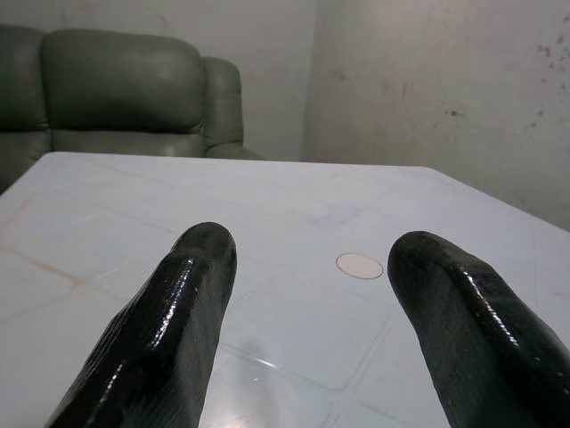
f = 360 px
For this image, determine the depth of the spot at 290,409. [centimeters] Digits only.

22.7

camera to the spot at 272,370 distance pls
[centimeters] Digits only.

25.5

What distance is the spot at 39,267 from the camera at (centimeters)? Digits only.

33.2

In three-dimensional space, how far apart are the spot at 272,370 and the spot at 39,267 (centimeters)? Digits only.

23.8

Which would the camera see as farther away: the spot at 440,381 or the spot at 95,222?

spot at 95,222

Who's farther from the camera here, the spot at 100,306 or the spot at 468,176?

spot at 468,176

